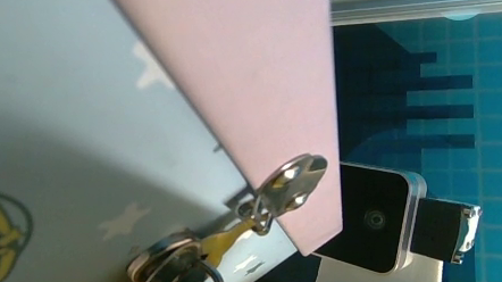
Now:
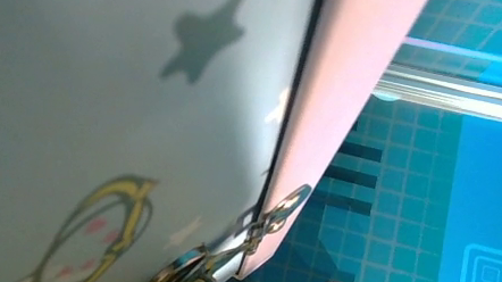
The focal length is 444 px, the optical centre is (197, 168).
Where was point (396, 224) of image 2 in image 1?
out of view
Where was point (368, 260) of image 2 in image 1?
[485, 196]
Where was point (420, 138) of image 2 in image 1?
out of view
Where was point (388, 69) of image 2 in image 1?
out of view
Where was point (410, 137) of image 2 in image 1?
out of view
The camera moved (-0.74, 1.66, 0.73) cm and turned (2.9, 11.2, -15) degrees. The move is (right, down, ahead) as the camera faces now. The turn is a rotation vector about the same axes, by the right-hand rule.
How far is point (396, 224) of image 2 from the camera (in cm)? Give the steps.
Same point in image 1: out of view, so can't triangulate
Estimated depth ≈ 64.4 cm
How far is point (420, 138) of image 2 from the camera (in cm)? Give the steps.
Same point in image 1: out of view, so can't triangulate
Estimated depth ≈ 67.8 cm
